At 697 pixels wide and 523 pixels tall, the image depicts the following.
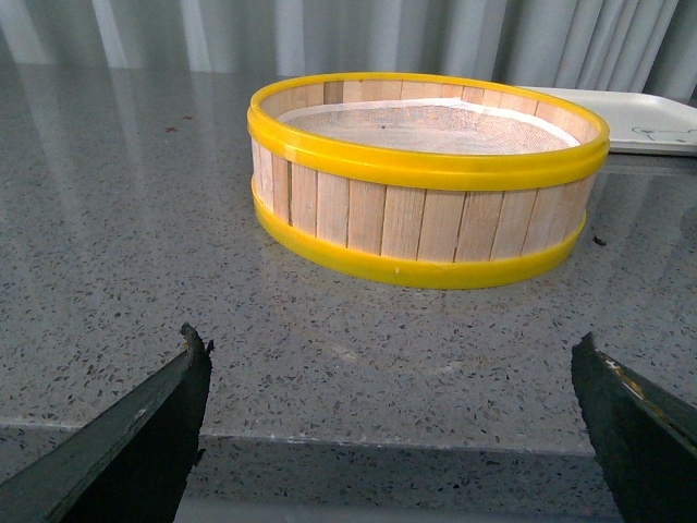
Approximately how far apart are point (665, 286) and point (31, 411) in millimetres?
294

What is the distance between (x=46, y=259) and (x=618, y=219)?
355mm

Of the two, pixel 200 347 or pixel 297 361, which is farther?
pixel 297 361

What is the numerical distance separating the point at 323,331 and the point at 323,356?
0.01 m

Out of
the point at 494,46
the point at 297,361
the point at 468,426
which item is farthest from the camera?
the point at 494,46

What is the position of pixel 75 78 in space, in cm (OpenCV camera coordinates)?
(-42.0, -29.1, 66.4)

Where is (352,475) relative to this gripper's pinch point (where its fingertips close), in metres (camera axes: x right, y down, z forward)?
(-0.007, 0.051, 0.048)

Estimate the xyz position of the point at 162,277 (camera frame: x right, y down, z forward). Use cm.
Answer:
(-9.3, 0.5, 21.8)

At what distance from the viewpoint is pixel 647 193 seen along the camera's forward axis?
0.35 metres

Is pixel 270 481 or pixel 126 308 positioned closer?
pixel 270 481

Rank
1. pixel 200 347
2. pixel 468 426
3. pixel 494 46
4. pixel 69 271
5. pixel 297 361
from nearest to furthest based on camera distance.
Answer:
pixel 200 347
pixel 468 426
pixel 297 361
pixel 69 271
pixel 494 46

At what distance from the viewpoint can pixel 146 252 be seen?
0.24 m

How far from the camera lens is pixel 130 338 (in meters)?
0.18

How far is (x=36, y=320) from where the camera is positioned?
0.19 meters

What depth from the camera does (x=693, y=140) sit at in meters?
0.48

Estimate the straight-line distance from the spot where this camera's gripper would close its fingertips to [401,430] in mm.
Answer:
59

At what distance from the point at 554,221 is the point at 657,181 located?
0.23 metres

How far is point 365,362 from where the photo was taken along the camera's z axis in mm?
174

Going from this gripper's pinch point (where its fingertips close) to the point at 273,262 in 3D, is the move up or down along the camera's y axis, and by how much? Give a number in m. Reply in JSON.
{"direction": "up", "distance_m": 0.024}

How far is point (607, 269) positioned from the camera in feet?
0.79

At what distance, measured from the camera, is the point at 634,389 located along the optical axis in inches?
3.21

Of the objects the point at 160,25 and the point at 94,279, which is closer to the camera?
the point at 94,279

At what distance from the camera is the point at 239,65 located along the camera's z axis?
2.431ft

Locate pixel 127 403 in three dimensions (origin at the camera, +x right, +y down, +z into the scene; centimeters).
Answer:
(-3.9, 2.4, 7.6)

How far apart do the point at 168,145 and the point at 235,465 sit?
328 millimetres

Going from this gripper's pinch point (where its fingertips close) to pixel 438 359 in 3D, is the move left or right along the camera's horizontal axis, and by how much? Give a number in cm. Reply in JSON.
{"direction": "right", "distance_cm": 2.8}

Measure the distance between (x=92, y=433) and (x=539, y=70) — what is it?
2.637ft
